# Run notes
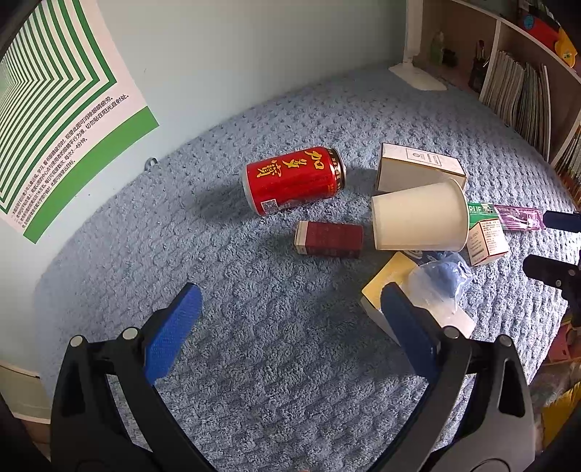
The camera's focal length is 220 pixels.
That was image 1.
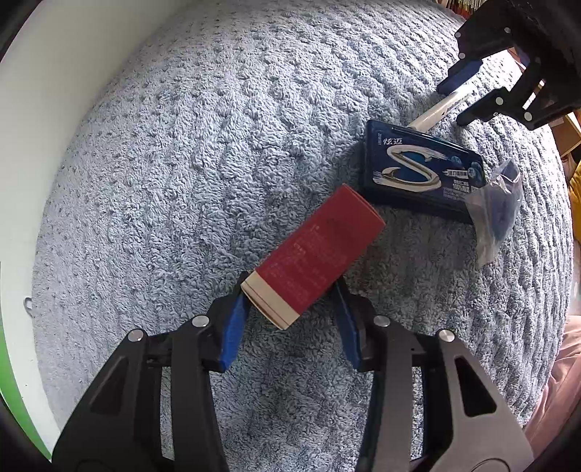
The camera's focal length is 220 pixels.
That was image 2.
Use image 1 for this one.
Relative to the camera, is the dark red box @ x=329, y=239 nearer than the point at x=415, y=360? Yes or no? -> No.
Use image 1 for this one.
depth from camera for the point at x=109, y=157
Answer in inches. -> Roughly 12.6 inches.
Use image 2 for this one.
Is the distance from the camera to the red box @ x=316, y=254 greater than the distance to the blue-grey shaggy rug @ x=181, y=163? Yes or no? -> No.
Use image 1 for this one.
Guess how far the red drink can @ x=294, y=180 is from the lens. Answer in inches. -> Roughly 9.2 inches.
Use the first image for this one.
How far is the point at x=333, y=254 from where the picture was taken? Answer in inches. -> Roughly 9.3 inches.
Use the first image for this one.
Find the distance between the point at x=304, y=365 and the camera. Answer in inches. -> Roughly 7.6 inches.
